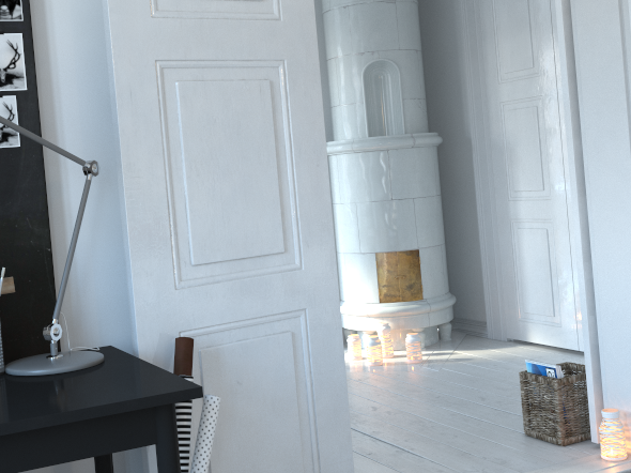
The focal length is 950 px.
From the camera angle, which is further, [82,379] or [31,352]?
[31,352]

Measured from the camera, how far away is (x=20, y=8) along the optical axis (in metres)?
2.38

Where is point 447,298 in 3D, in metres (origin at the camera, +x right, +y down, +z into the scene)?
(0.83, 0.39, 6.09)

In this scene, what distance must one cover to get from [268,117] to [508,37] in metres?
3.42

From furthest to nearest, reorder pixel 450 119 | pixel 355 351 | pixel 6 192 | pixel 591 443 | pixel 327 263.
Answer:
pixel 450 119 → pixel 355 351 → pixel 591 443 → pixel 327 263 → pixel 6 192

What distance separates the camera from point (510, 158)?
584 centimetres

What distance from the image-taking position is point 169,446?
1.88 m

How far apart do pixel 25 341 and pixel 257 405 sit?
25.9 inches

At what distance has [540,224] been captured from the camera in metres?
5.68

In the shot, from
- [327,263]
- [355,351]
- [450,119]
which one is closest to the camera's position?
[327,263]

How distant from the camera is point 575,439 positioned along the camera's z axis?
3.88 m

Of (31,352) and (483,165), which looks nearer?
(31,352)

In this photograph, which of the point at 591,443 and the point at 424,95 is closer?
the point at 591,443

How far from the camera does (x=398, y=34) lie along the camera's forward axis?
232 inches

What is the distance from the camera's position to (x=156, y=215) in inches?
96.6

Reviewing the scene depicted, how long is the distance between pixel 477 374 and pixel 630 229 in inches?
74.6

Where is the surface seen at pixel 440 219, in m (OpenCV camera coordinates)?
(0.79, -0.11, 6.08)

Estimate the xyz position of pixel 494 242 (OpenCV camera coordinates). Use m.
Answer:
(1.12, 0.03, 6.04)

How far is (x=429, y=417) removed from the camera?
440 cm

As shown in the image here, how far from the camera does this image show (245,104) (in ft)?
8.59

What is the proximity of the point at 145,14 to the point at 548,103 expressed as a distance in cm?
354

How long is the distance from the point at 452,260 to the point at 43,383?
4790 mm

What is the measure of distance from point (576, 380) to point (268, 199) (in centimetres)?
181
